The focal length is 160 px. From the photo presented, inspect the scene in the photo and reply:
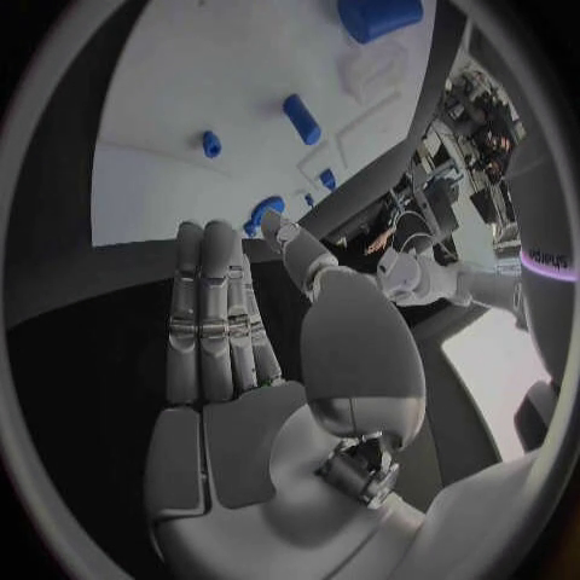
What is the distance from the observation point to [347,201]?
0.480 meters

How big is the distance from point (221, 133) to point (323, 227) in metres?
0.564

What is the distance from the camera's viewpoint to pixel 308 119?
0.332 ft

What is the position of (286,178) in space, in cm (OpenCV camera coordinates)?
(0.2, -13.5, 22.5)

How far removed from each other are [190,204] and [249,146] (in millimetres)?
88

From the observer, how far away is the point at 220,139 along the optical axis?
11.0 centimetres

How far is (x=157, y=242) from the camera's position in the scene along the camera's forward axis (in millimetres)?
181

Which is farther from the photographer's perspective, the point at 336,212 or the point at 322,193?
the point at 336,212

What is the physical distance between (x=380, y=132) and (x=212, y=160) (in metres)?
0.276

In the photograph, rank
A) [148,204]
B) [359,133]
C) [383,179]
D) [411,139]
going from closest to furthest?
[148,204] < [359,133] < [411,139] < [383,179]

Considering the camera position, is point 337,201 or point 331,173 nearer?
point 331,173

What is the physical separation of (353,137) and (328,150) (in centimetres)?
4.7

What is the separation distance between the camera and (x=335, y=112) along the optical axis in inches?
5.69

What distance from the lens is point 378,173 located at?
1.273ft

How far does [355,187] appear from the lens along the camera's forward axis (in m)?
0.415

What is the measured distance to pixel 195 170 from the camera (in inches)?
4.97

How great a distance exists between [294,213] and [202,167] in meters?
0.252

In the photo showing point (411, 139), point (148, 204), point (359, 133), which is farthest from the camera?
point (411, 139)

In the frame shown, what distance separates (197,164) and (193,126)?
0.037 meters

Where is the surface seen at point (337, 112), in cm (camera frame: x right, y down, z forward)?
(6.3, -17.1, 14.6)

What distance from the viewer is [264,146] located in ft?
0.484

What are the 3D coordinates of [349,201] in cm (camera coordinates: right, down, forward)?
(21.7, -23.9, 49.4)

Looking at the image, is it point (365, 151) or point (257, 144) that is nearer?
point (257, 144)
